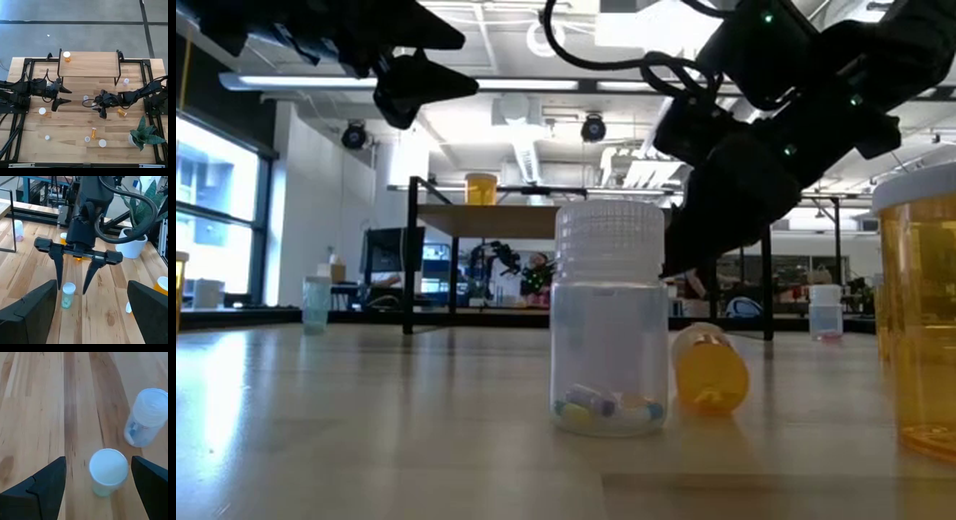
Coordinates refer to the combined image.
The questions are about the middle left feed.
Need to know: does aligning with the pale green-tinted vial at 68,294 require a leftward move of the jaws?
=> yes
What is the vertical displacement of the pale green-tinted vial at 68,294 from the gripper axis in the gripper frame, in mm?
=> down by 115
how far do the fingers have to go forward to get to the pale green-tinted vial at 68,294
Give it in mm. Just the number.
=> 171
